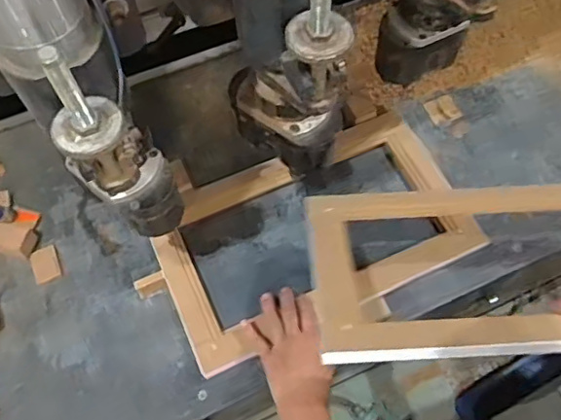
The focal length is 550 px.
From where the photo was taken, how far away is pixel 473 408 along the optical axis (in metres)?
1.282

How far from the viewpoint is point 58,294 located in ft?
2.557

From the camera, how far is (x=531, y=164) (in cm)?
86.5

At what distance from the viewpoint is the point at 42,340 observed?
74.8 cm

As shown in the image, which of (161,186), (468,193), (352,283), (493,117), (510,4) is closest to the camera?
(352,283)

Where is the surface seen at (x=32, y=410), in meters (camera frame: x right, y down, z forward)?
(-0.311, 0.253, 0.709)

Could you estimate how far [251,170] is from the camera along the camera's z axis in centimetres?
82.6

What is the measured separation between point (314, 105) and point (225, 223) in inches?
13.02

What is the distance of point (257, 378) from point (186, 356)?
10.3 centimetres

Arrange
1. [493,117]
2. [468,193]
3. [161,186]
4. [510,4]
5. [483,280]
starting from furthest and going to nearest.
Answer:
[510,4], [493,117], [483,280], [468,193], [161,186]

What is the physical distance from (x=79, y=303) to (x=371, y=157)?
48.0cm

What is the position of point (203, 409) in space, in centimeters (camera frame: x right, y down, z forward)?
(-9.7, 25.1, 70.3)

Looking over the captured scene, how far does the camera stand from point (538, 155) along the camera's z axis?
34.31 inches

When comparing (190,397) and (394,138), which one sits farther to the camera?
(394,138)

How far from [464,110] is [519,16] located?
0.826 ft

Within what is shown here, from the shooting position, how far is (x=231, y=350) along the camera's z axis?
0.709 metres

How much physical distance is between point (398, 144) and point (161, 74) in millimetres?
448

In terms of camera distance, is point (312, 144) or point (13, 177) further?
point (13, 177)

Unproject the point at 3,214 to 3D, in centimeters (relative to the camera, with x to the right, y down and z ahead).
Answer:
(-29.6, 0.4, 59.9)

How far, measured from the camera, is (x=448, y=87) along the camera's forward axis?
93.1 cm

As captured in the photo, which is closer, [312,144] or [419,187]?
[312,144]

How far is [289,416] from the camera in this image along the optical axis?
2.032 ft

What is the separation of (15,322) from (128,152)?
41.1 centimetres
